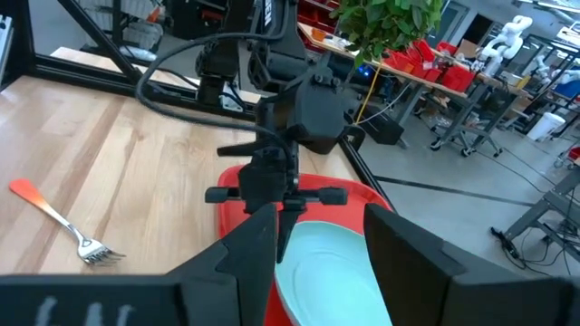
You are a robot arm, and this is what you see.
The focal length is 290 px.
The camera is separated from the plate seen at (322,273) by 42.2 centimeters.
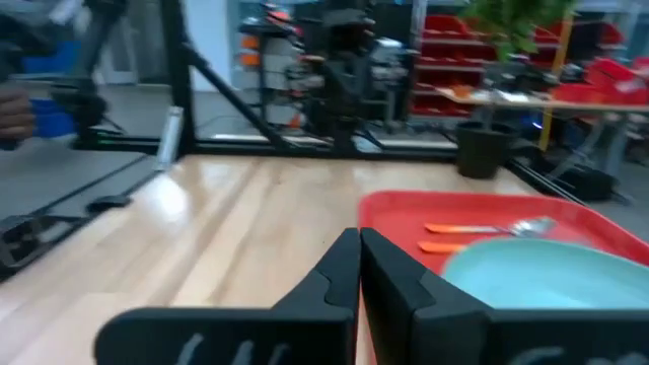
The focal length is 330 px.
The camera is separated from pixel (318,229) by 44.6 centimeters.
